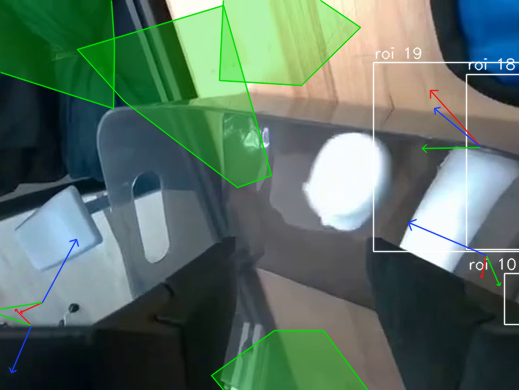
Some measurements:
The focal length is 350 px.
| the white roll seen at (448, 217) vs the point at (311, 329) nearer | white roll seen at (448, 217) |
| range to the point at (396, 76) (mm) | 160 |
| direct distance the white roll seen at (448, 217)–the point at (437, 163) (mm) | 26 |
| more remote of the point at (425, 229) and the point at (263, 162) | point at (263, 162) |
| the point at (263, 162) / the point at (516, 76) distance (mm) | 143 |
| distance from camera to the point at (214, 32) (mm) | 206 |
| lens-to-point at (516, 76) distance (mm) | 103 |
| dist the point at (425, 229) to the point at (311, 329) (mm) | 131 |
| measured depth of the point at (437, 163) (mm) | 164 |
